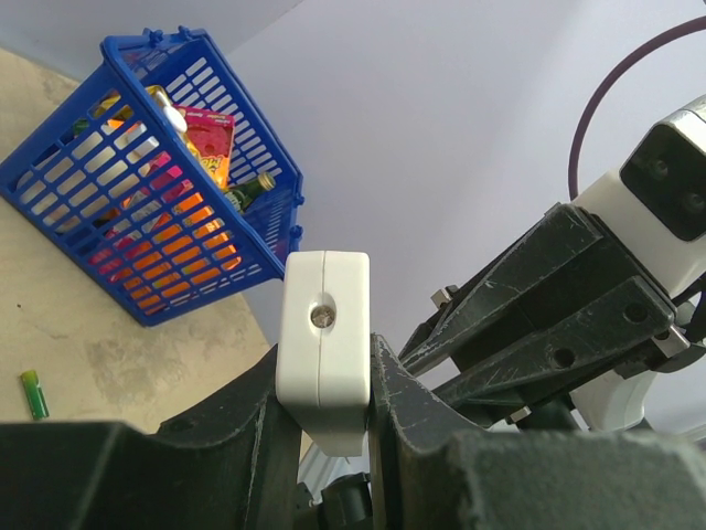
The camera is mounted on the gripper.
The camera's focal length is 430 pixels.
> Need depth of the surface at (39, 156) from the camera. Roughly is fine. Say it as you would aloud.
Forty-one centimetres.
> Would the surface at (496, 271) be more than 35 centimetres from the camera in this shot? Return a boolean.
False
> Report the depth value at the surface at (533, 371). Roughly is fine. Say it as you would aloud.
Seventeen centimetres.
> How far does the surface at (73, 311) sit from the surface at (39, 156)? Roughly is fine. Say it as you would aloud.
Sixteen centimetres.
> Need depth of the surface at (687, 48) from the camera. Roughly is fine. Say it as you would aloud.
Sixty-nine centimetres.
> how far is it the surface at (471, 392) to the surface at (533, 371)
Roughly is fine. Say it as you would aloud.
Three centimetres.
